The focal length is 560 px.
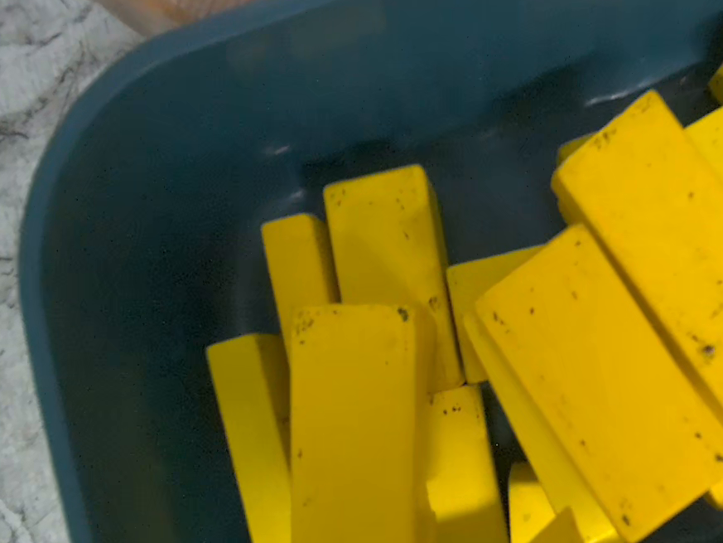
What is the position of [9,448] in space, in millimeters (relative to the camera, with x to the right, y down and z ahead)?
(-112, 57, 206)

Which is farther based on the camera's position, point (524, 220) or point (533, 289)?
point (524, 220)

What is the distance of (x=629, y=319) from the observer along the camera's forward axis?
0.110 metres

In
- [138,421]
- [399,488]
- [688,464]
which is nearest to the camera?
[688,464]

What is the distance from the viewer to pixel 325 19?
12.5 cm

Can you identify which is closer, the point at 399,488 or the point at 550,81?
the point at 399,488

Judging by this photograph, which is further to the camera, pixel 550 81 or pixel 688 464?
pixel 550 81

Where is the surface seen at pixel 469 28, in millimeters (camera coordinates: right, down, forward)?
(26, -51, 132)

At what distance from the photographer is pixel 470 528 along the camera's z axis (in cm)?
13.2

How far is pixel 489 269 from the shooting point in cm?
13.9

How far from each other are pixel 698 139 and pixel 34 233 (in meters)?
0.149

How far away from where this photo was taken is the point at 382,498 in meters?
0.124

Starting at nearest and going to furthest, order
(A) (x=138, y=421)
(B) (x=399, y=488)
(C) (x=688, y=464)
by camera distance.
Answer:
1. (C) (x=688, y=464)
2. (B) (x=399, y=488)
3. (A) (x=138, y=421)

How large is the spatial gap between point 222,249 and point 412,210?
0.214ft

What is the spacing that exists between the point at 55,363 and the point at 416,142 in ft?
0.341

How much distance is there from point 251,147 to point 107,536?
93 mm

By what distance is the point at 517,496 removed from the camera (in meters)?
0.129

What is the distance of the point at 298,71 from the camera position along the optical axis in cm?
13.8

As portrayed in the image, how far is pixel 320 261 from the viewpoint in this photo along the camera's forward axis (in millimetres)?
150

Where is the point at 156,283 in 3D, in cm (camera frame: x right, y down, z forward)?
(-5.1, 0.5, 16.1)

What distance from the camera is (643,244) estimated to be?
0.369ft

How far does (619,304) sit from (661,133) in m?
0.036
